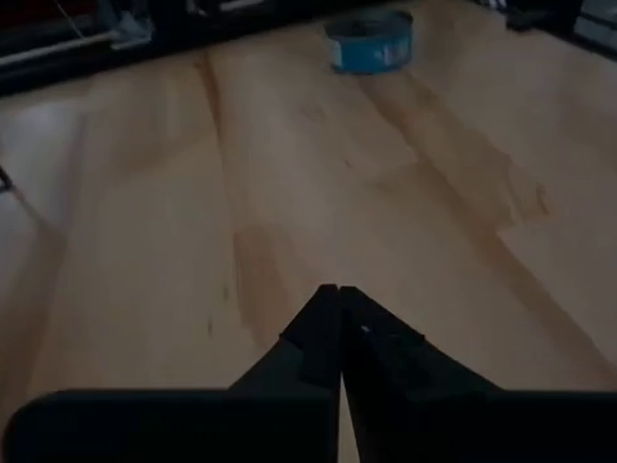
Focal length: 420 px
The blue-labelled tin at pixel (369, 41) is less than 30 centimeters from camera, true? No.
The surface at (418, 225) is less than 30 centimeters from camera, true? Yes.
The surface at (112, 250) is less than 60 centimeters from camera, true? Yes.
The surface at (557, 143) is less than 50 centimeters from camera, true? Yes.
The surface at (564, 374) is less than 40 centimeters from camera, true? Yes.
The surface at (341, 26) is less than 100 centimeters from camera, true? Yes.
